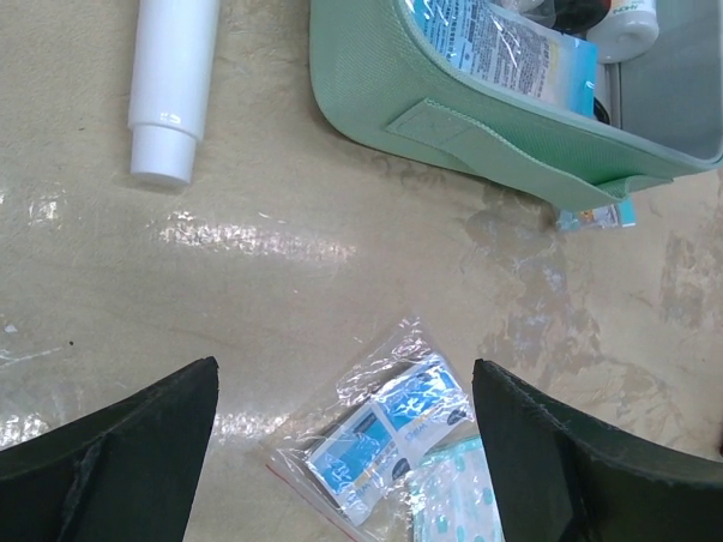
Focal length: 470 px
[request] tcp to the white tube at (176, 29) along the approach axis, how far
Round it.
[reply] approx. 5 inches
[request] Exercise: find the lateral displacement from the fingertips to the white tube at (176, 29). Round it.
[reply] 3 inches left
